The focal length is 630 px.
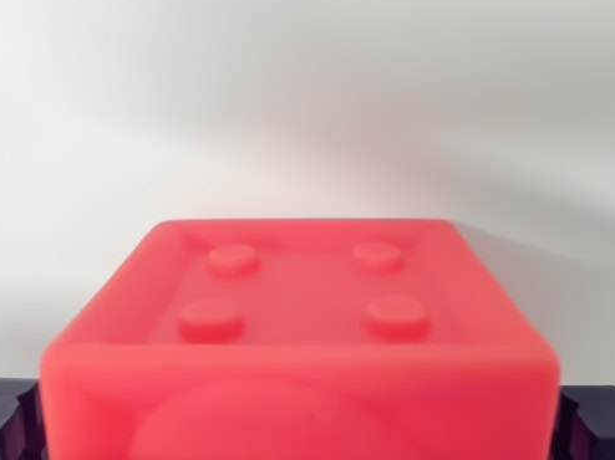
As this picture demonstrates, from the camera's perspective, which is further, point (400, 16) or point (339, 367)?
point (400, 16)

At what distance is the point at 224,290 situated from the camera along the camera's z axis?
0.287 feet

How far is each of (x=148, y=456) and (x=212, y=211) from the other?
52 millimetres

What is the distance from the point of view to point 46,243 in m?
0.117

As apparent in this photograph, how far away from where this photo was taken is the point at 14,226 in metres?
0.116

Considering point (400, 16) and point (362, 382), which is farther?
point (400, 16)

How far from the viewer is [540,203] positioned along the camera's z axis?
114mm

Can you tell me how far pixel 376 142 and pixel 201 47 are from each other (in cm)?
3.4

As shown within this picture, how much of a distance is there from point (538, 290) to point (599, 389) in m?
0.023

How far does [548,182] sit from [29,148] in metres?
0.092

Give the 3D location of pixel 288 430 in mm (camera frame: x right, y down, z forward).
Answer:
(-2, 22, 70)

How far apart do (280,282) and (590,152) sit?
0.200 ft

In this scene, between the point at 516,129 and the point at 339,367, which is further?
the point at 516,129

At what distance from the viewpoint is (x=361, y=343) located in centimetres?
7.4

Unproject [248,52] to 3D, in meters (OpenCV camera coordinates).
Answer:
(-0.010, -0.030, 0.106)

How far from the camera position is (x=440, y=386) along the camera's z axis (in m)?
0.069

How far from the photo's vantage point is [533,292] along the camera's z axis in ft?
0.389

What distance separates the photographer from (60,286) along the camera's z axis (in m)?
0.119

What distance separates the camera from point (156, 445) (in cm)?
7.1

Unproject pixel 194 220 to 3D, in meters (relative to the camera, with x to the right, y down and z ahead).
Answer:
(-0.020, -0.002, 0.113)

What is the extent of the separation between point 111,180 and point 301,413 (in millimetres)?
63
